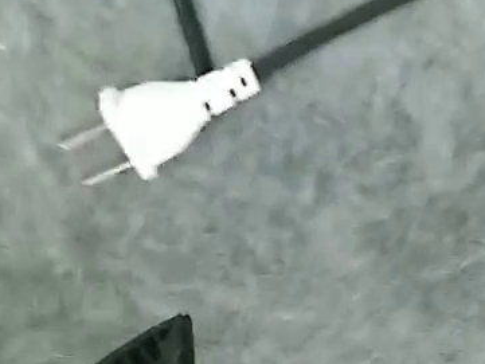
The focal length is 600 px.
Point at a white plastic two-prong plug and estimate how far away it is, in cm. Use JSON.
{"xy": [153, 118], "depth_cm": 15.6}
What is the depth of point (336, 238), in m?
0.185
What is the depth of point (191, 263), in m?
0.188
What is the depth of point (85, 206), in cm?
17.9
